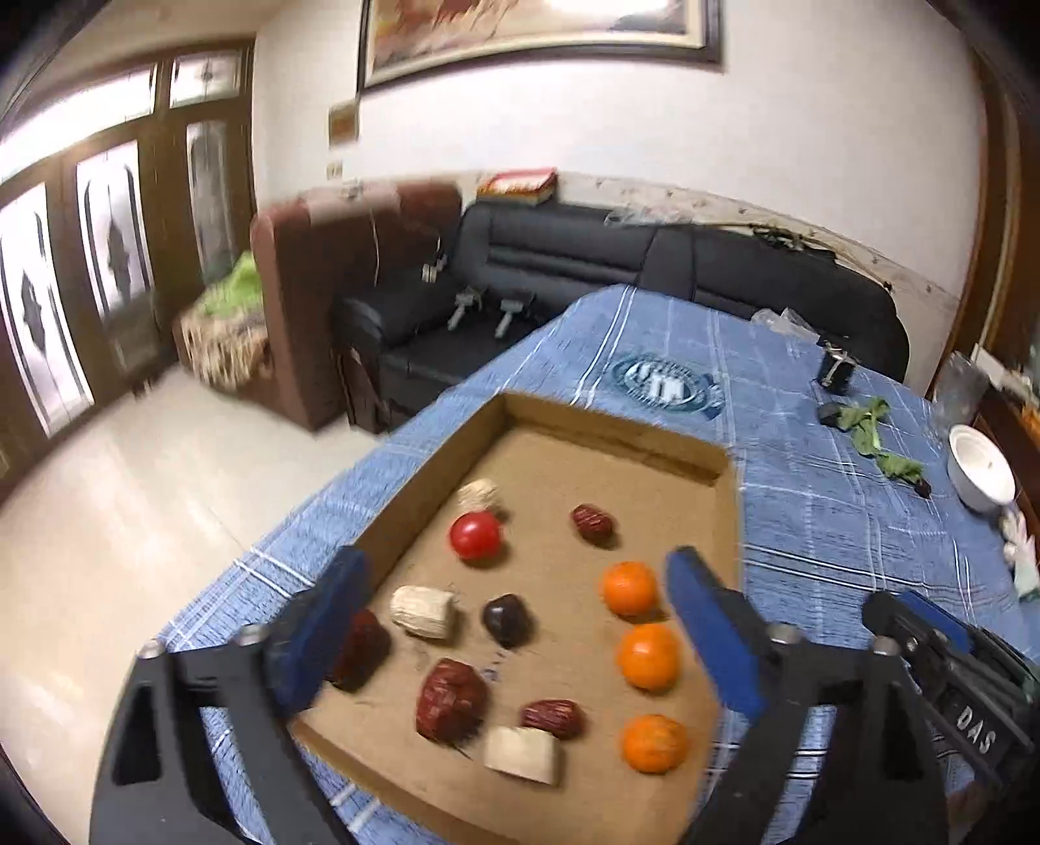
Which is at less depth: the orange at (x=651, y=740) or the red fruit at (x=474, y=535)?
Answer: The orange, I think.
